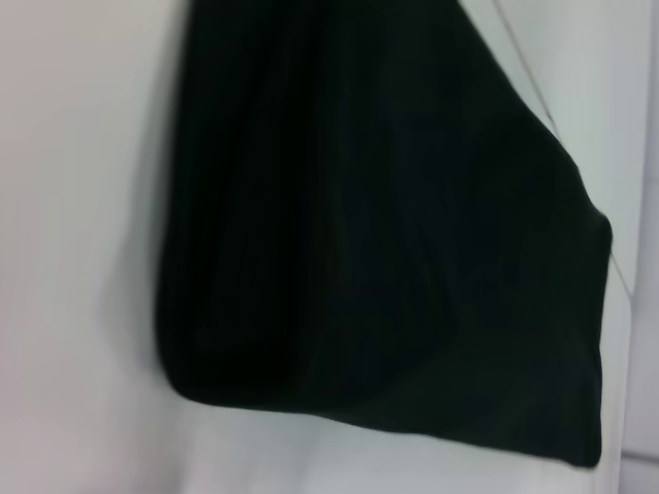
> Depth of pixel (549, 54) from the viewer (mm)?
about 499 mm
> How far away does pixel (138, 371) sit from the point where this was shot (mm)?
about 165 mm
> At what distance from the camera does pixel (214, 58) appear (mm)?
about 181 mm
